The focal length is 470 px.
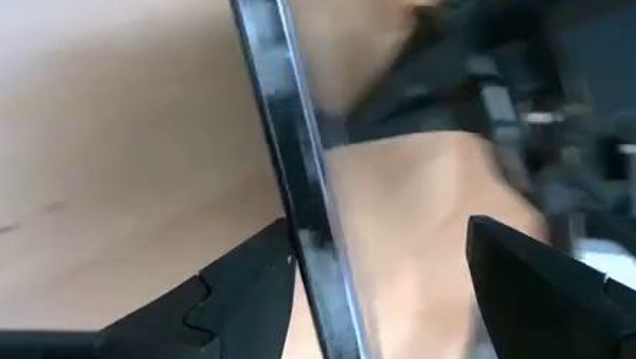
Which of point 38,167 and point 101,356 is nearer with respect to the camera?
point 101,356

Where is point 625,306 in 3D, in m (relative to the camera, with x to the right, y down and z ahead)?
(0.041, 0.017, 0.063)

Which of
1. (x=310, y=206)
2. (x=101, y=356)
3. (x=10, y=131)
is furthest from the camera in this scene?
(x=10, y=131)

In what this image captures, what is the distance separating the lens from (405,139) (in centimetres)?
32.0

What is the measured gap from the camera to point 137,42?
0.165 m

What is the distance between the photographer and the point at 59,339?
0.037m

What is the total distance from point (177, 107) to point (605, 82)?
6.57 inches

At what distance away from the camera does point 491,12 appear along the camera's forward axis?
202mm

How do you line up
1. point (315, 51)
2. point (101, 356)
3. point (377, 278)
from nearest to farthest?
point (101, 356), point (315, 51), point (377, 278)

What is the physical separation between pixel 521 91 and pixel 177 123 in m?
0.153

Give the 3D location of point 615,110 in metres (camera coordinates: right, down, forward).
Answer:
(0.119, -0.028, 0.182)

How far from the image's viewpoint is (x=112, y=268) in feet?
0.525

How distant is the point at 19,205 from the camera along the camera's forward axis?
0.450 ft

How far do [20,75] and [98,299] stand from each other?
7.4 centimetres

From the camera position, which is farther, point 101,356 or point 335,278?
point 335,278

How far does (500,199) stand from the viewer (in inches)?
18.85

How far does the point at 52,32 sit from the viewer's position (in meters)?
0.143

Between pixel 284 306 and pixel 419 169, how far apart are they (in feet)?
0.853

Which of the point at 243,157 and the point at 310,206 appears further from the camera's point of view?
the point at 243,157

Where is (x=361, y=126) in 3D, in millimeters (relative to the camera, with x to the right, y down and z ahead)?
(23, -28, 242)

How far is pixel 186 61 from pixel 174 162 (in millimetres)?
40

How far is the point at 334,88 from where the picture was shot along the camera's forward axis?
10.11 inches
